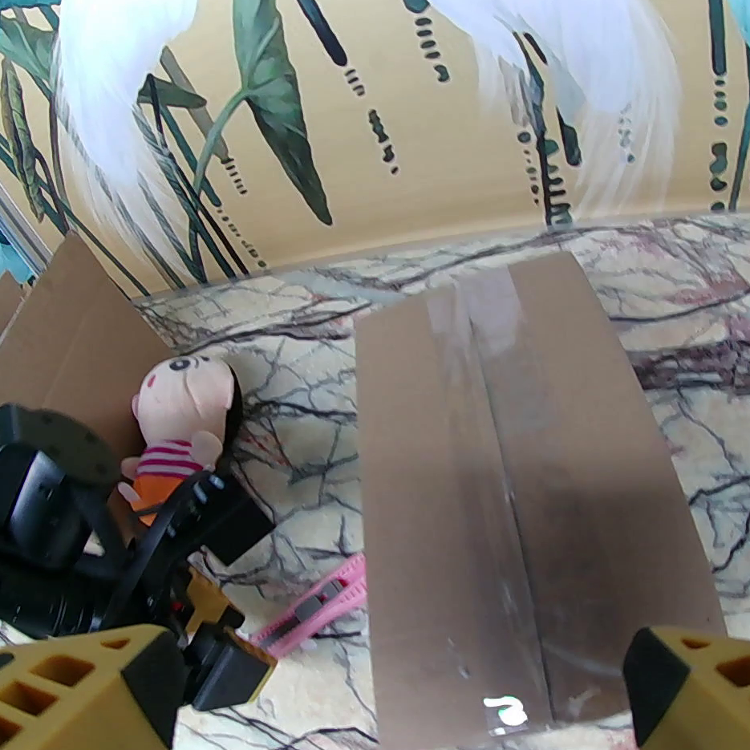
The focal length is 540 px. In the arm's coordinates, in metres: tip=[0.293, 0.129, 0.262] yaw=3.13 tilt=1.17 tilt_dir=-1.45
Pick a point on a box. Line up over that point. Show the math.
Box: at (528, 520)
Spot straight below the gripper: (499, 664)
Offset right in the picture ≈ 0.014 m
Offset up in the picture ≈ 0.056 m
Picture right, in the arm's axes = (cos(yaw), sin(yaw)) = (cos(3.13), sin(3.13)) = (-1.000, 0.012)
Picture up, in the arm's axes = (-sin(yaw), cos(yaw)) = (-0.012, -1.000)
Move = offset right × picture right + offset up × picture up = 0.014 × (-1.000, 0.012) + 0.056 × (-0.012, -1.000) = (-0.015, -0.056) m
Target = tip + move = (0.293, 0.129) + (-0.015, -0.056) = (0.278, 0.073) m
Distance to move = √((-0.015)² + (-0.056)²) = 0.058 m
Lined up to begin with (within 0.02 m)? 0.058 ≥ 0.02, so no
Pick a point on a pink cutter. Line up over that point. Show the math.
Pink cutter: at (335, 594)
Spot straight below the gripper: (499, 664)
Offset right in the picture ≈ -0.140 m
Offset up in the picture ≈ 0.074 m
Picture right, in the arm's axes = (cos(yaw), sin(yaw)) = (cos(3.13), sin(3.13)) = (-1.000, 0.012)
Picture up, in the arm's axes = (-sin(yaw), cos(yaw)) = (-0.012, -1.000)
Move = offset right × picture right + offset up × picture up = -0.140 × (-1.000, 0.012) + 0.074 × (-0.012, -1.000) = (0.139, -0.076) m
Target = tip + move = (0.293, 0.129) + (0.139, -0.076) = (0.432, 0.053) m
Distance to move = √(0.139² + (-0.076)²) = 0.158 m
Lined up to begin with (within 0.02 m)? 0.158 ≥ 0.02, so no
